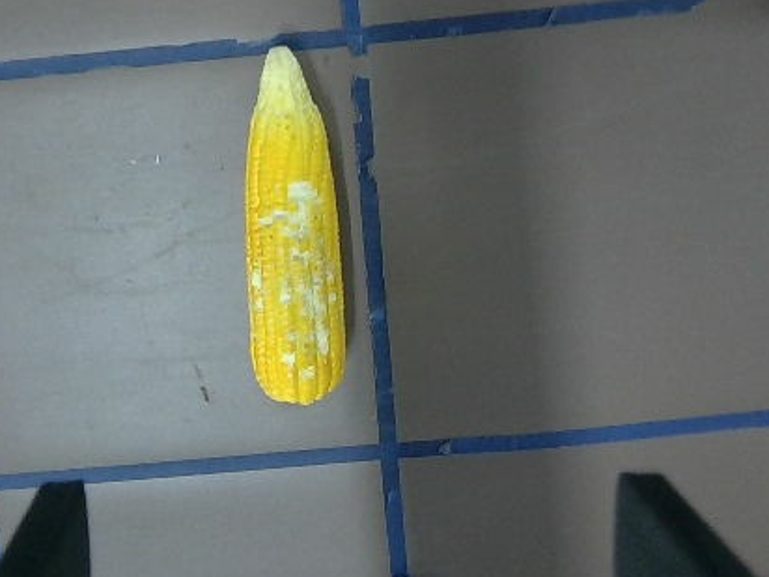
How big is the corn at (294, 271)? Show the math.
Physical size ≈ 17.9 cm
Endpoints: (284, 47), (300, 403)
Apparent size = √((300 − 284)² + (403 − 47)²) = 356 px
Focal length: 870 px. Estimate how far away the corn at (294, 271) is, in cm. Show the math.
Distance = focal length × physical size / apparent size = 870 × 17.9 / 356 = 43.7 cm
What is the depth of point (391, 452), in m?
0.49
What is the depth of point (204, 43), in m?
0.46
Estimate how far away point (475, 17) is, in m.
0.45
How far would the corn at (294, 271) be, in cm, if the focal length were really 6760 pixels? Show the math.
Distance = focal length × physical size / apparent size = 6760 × 17.9 / 356 = 339.9 cm
